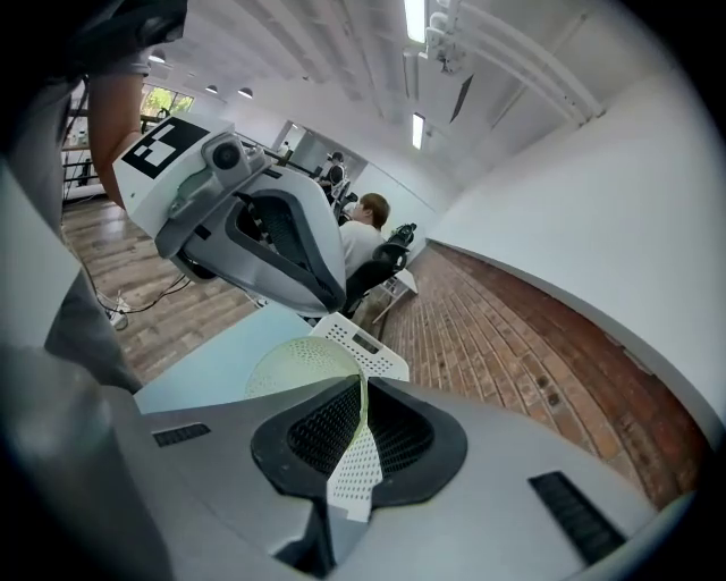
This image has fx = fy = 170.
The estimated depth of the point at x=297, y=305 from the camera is 0.088 meters.
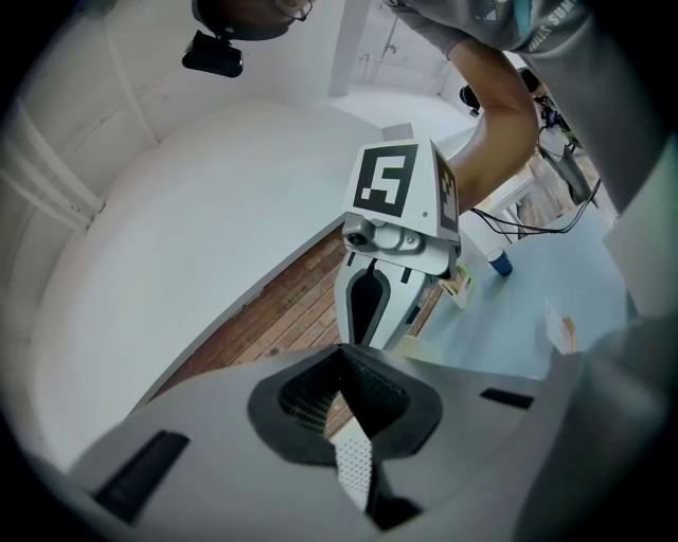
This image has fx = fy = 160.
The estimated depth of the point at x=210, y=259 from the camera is 0.521 meters.
